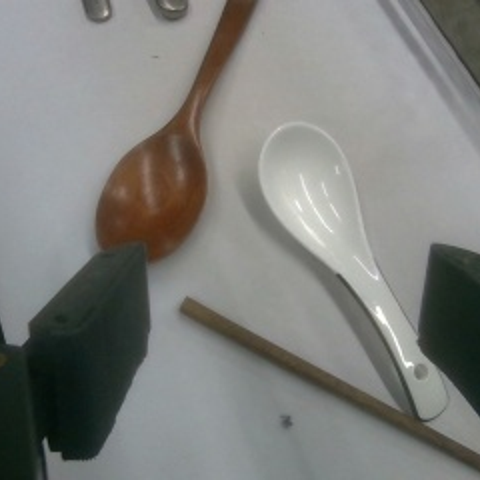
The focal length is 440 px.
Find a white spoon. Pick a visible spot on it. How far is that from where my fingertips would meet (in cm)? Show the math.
Where the fingertips would meet: at (279, 265), depth ≈ 11.2 cm
White spoon: at (307, 175), depth ≈ 19.1 cm
Forward = object depth - fingertip depth = 19.1 - 11.2 = 7.9 cm
Right of the fingertips ≈ 1.8 cm
Down from the fingertips ≈ -3.5 cm
Distance = √(forward² + right² + down²) = √(7.9² + 1.8² + (-3.5)²) = 8.8 cm
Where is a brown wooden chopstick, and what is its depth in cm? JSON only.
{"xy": [195, 309], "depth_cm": 17.4}
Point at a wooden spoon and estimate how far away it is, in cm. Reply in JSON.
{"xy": [157, 187], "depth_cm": 17.6}
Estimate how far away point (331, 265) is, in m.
0.181
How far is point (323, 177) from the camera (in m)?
0.192
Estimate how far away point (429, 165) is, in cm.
21.9
